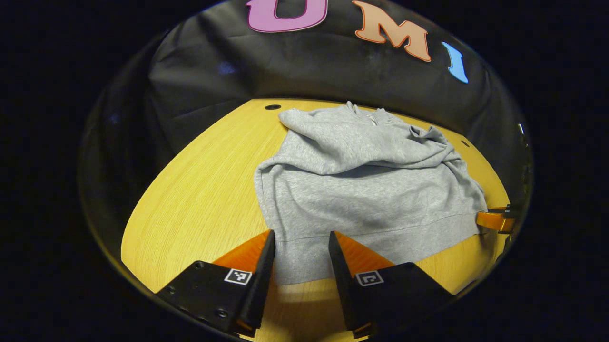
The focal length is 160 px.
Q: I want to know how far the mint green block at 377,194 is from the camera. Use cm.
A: I can't answer that: there isn't a mint green block in the photo.
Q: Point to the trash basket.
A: The camera can't see the trash basket from here.
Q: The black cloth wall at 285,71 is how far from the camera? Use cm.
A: About 42.9 cm
